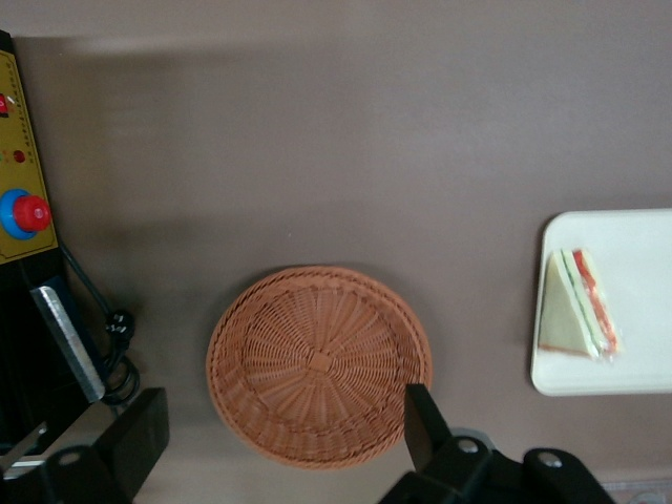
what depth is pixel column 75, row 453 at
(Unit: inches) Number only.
4.0

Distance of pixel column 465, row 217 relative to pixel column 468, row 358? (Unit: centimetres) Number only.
20.4

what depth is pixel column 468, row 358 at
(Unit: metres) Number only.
0.584

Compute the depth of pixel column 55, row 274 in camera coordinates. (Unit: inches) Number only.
20.3

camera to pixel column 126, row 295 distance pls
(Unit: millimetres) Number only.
558

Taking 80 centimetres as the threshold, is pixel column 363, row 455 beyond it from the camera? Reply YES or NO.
NO

